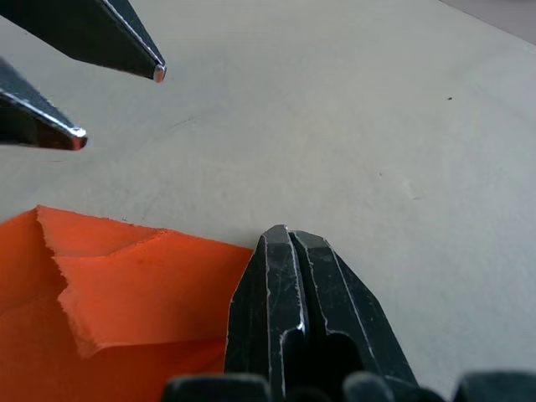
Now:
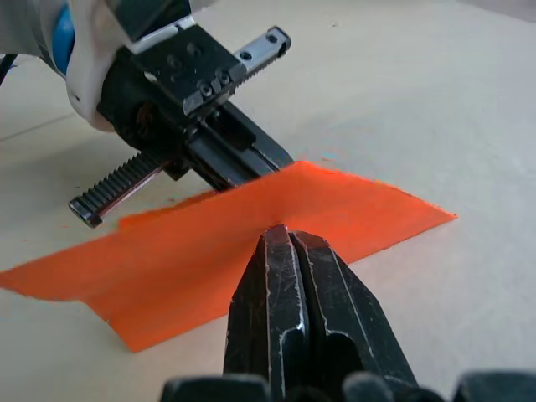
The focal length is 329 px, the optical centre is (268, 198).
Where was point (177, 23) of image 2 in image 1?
out of view
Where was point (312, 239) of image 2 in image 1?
on the gripper
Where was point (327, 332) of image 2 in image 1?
on the gripper
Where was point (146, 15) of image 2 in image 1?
out of view
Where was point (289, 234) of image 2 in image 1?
on the gripper
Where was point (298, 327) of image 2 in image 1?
on the gripper
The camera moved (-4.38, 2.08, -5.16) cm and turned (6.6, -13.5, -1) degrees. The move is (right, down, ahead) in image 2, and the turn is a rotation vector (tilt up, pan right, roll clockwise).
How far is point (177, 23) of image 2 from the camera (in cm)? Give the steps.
Match in image 1: out of view, so can't triangulate
Depth by eye ~ 12.1 cm
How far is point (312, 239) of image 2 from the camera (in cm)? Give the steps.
Match in image 1: it moves with the camera, so can't triangulate
Depth by eye ~ 8.4 cm
